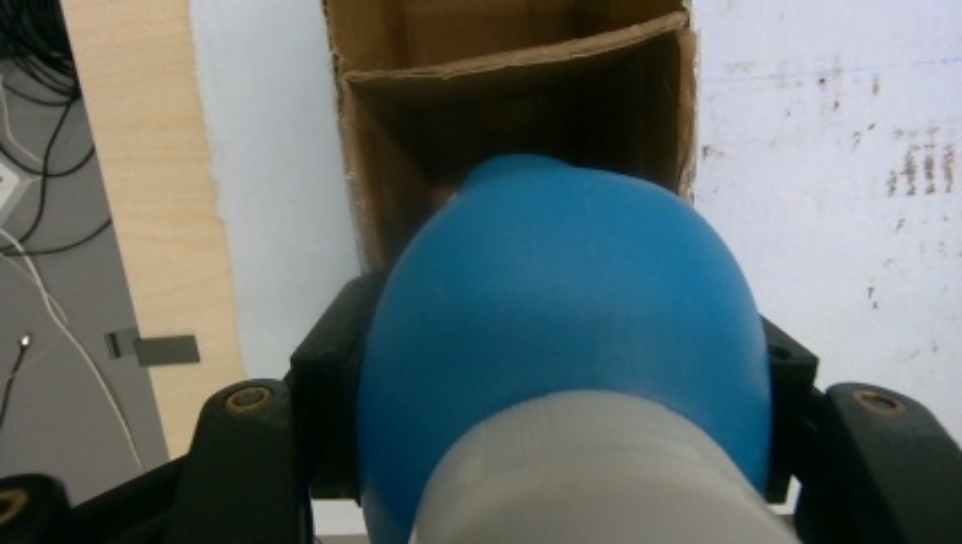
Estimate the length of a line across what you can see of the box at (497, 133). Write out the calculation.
Physical size ≈ 10.1 cm
Endpoints: (341, 133), (693, 133)
Size in pixels = 693 − 341 = 352 px
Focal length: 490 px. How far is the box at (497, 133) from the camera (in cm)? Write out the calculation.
Depth = focal length × physical size / size in pixels = 490 × 10.1 / 352 = 14.1 cm
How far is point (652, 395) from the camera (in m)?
0.066
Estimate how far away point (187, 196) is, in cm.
32.6
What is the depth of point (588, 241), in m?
0.072
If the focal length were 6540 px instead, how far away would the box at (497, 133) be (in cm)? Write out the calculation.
Depth = focal length × physical size / size in pixels = 6540 × 10.1 / 352 = 187.7 cm
